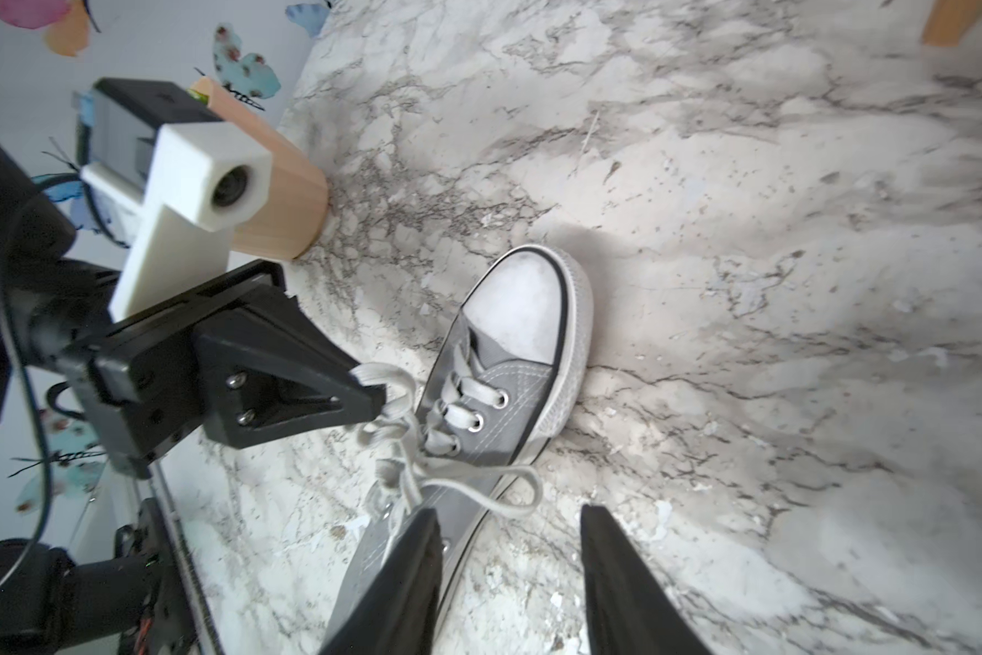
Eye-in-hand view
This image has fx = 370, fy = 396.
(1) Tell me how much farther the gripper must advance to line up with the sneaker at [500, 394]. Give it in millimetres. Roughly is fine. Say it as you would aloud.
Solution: eighty-seven millimetres
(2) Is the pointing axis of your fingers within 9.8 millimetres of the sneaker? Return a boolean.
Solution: false
